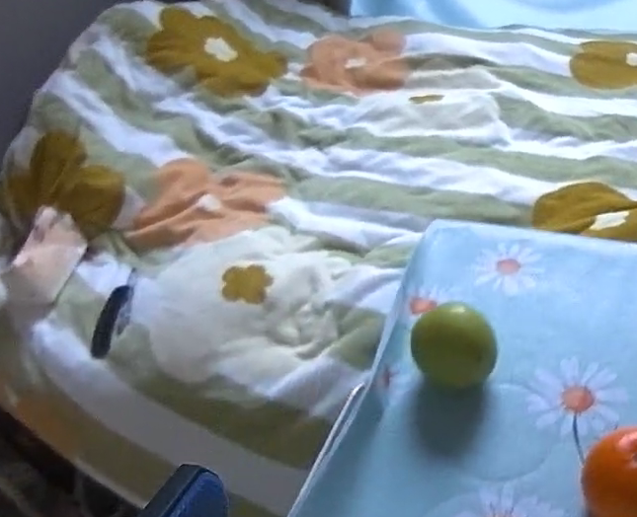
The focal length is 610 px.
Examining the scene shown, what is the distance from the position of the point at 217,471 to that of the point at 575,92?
861mm

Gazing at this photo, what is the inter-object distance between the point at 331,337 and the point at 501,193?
33.2cm

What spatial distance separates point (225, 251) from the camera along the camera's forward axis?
826mm

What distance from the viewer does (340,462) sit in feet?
1.039

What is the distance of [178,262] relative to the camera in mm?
839

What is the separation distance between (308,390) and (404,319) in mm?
273

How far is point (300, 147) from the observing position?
1.067 metres

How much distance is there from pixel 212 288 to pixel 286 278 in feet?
0.315

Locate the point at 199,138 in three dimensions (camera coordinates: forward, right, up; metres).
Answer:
(1.089, -0.225, 0.216)

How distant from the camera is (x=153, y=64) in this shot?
1.158 m

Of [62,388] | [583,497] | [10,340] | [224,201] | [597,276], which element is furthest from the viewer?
[224,201]

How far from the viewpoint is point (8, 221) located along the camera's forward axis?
3.384 feet

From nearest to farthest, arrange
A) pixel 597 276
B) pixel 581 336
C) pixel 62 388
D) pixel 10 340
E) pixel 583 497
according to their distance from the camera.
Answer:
1. pixel 583 497
2. pixel 581 336
3. pixel 597 276
4. pixel 62 388
5. pixel 10 340

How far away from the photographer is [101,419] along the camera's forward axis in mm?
744

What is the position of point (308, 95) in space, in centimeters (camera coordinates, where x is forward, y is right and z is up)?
(119.5, -3.0, 32.5)

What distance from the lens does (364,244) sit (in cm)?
82.4

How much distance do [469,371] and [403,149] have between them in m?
0.680

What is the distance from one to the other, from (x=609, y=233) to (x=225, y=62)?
859mm

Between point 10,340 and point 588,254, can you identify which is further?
point 10,340

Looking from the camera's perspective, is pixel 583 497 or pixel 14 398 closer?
pixel 583 497

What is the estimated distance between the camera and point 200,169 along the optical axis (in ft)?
3.396

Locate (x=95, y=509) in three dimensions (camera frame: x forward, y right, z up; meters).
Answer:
(0.998, -0.434, -0.436)

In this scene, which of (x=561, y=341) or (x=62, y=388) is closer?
(x=561, y=341)
